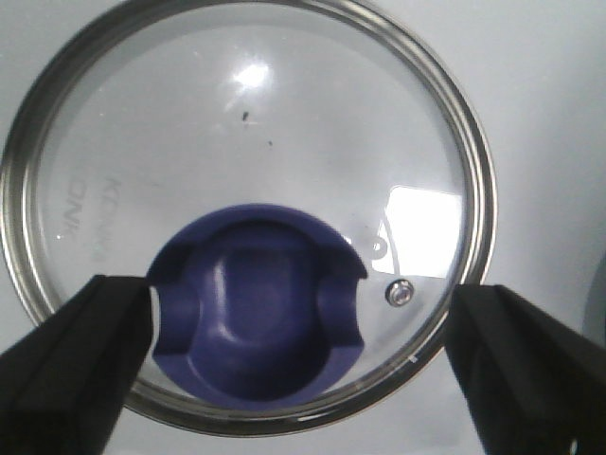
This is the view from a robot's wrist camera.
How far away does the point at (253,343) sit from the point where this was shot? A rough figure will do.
14 centimetres
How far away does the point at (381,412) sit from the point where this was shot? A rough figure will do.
21 centimetres
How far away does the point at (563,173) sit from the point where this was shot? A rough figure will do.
18 centimetres
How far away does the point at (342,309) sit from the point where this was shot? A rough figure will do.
13 centimetres
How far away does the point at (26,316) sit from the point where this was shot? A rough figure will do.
18 centimetres
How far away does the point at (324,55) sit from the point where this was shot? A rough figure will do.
16 centimetres
